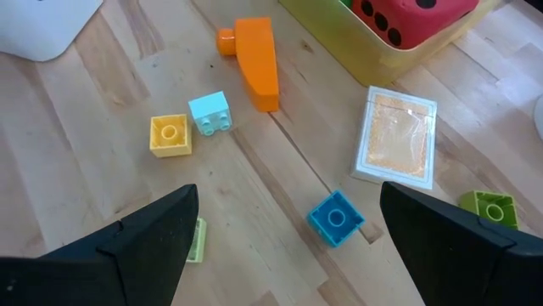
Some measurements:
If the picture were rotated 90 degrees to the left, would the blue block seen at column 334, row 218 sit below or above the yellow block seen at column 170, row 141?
above
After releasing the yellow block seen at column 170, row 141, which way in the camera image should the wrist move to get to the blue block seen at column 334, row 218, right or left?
right
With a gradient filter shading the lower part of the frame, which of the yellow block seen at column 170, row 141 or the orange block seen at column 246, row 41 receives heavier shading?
the yellow block
